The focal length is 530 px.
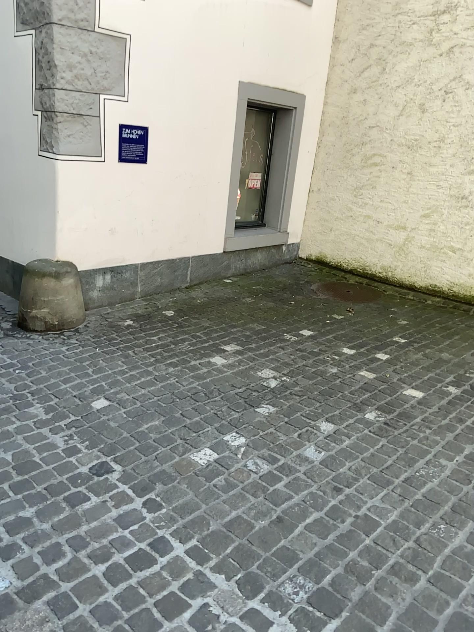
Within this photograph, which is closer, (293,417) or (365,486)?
(365,486)

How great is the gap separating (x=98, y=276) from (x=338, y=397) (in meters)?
2.26

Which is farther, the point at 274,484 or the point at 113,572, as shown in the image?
the point at 274,484

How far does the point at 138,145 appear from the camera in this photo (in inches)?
160

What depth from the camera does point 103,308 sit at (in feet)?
14.0

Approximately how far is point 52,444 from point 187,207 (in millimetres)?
2800

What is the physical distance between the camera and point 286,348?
3.70 m

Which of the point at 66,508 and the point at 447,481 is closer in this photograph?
the point at 66,508

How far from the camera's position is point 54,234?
3.83 metres

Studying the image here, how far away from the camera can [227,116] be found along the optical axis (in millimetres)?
4789

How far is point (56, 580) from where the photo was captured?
5.59 feet

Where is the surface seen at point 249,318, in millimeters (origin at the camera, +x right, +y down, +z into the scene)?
(92, 35, 4270)

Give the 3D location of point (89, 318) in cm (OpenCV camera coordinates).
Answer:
(-115, 3, 407)

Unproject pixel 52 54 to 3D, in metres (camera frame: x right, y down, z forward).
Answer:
(-1.27, -1.78, 3.61)

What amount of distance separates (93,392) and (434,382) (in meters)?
2.04

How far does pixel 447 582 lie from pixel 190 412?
144 centimetres

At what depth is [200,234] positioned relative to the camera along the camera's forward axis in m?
4.94

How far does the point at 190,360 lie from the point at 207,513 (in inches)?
58.0

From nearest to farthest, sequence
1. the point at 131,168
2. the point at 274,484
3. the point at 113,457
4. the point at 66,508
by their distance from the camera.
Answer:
the point at 66,508
the point at 274,484
the point at 113,457
the point at 131,168

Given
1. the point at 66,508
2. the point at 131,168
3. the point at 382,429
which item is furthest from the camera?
the point at 131,168

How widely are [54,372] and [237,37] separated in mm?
3430

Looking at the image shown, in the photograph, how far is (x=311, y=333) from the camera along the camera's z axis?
4016 mm

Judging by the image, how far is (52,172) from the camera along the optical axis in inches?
148
